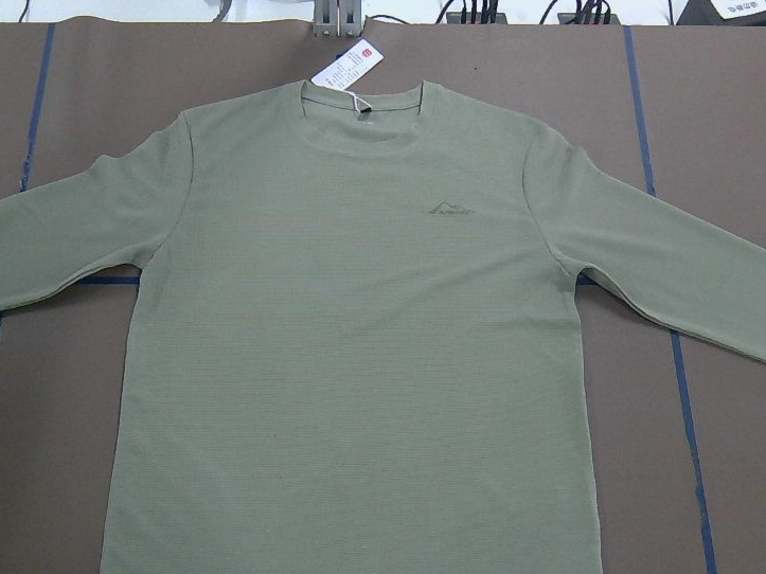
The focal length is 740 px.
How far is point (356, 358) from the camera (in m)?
0.862
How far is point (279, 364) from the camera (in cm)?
85.7
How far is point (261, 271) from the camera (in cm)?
89.8
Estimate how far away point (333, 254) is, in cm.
91.1
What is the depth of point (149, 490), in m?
0.803
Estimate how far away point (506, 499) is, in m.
0.804
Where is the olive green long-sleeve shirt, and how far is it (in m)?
(354, 387), 0.852 m
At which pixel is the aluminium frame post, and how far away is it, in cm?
(337, 12), 98.7 cm
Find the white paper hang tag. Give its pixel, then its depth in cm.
(351, 65), 101.3 cm
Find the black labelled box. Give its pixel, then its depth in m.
(719, 7), 1.104 m
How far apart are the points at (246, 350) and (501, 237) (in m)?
0.345
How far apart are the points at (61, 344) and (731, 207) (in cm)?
84.2
